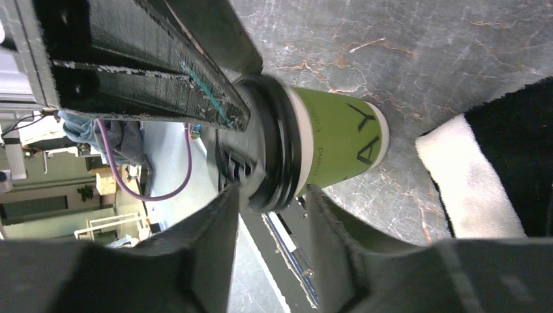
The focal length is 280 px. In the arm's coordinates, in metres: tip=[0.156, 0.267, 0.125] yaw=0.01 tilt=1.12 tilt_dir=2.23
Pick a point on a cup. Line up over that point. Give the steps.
Cup: at (313, 140)
Going straight down, the gripper lands at: (276, 188)
Gap right in the picture ≈ 0.008 m
Gap up in the picture ≈ 0.025 m
Picture right, in the arm's axes = (cos(yaw), sin(yaw)) = (cos(0.01), sin(0.01)) = (1.000, 0.010)
Picture up, in the arm's axes = (-sin(yaw), cos(yaw)) = (-0.010, 1.000)
Move = gap right × picture right + gap up × picture up = 0.008 × (1.000, 0.010) + 0.025 × (-0.010, 1.000) = (0.008, 0.025) m
Target = tip + move = (0.156, 0.267) + (0.008, 0.025) = (0.164, 0.292) m
Distance to move = √(0.008² + 0.025²) = 0.026 m
Lined up before the move (within 0.02 m)? 0.026 ≥ 0.02, so no
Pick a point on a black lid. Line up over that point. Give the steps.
Black lid: at (254, 156)
Going straight down, the gripper lands at: (276, 188)
Gap right in the picture ≈ -0.011 m
Gap up in the picture ≈ 0.017 m
Picture right, in the arm's axes = (cos(yaw), sin(yaw)) = (cos(0.01), sin(0.01)) = (1.000, 0.010)
Picture up, in the arm's axes = (-sin(yaw), cos(yaw)) = (-0.010, 1.000)
Move = gap right × picture right + gap up × picture up = -0.011 × (1.000, 0.010) + 0.017 × (-0.010, 1.000) = (-0.011, 0.017) m
Target = tip + move = (0.156, 0.267) + (-0.011, 0.017) = (0.145, 0.284) m
Distance to move = √((-0.011)² + 0.017²) = 0.02025 m
Lined up before the move (within 0.02 m)? 0.02025 ≥ 0.02, so no
